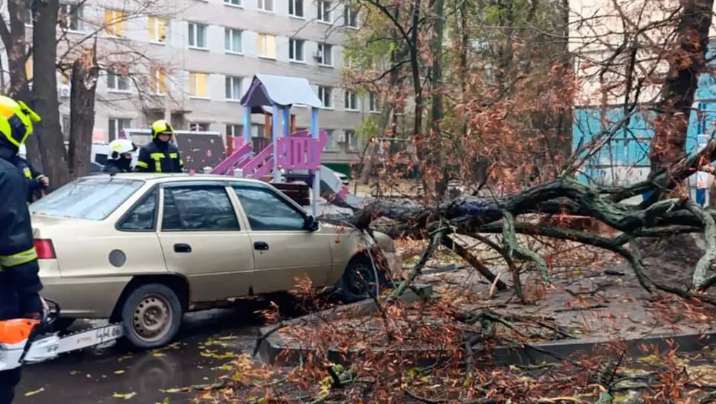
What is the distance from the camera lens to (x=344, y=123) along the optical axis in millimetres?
48296

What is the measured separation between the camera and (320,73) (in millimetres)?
46213

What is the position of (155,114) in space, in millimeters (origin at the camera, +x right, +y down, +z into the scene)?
(-8372, -3613, 33324)

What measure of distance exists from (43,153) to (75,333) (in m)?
9.15

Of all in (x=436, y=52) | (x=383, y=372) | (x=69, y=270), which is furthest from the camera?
(x=436, y=52)

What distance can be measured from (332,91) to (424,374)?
4172 cm

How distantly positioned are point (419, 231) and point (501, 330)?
128 centimetres

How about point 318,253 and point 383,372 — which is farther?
point 318,253

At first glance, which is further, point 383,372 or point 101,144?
point 101,144

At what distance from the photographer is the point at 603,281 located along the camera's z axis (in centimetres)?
910

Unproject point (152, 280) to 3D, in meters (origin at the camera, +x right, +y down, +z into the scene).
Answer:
(-1.86, 0.71, 7.32)

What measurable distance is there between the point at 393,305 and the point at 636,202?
10.6ft

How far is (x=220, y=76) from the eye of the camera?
41.4 meters

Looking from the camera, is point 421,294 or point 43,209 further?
point 43,209

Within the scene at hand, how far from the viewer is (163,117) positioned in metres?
36.4

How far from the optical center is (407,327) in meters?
6.16

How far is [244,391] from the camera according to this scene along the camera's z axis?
567cm

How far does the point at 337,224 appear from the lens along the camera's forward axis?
28.3ft

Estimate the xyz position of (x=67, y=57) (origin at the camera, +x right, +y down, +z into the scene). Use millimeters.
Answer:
(-7244, -3600, 20060)

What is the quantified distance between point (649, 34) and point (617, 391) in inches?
227

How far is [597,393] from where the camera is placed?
4979 mm

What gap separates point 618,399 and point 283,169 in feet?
51.6

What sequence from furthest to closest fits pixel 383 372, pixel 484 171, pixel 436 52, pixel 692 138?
pixel 436 52 > pixel 692 138 > pixel 484 171 > pixel 383 372
